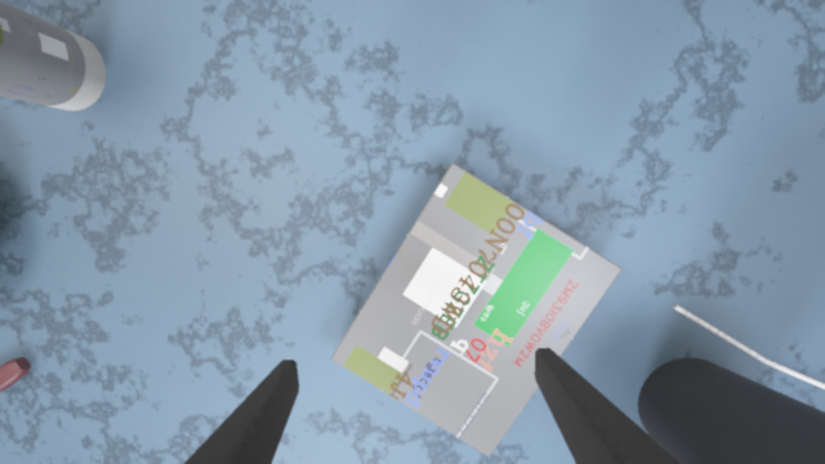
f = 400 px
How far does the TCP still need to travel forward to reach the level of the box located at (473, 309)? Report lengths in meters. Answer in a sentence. The gripper's remaining advance to be level with the box located at (473, 309) is 0.059 m.
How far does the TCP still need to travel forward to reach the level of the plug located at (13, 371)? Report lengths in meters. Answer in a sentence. The gripper's remaining advance to be level with the plug located at (13, 371) is 0.092 m.
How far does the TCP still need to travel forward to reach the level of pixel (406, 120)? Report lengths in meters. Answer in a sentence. The gripper's remaining advance to be level with pixel (406, 120) is 0.103 m.
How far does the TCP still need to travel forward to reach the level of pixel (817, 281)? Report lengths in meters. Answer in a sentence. The gripper's remaining advance to be level with pixel (817, 281) is 0.074 m.
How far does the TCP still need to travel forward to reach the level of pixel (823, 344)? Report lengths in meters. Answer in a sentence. The gripper's remaining advance to be level with pixel (823, 344) is 0.068 m.
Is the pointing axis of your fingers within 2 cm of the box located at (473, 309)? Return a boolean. False
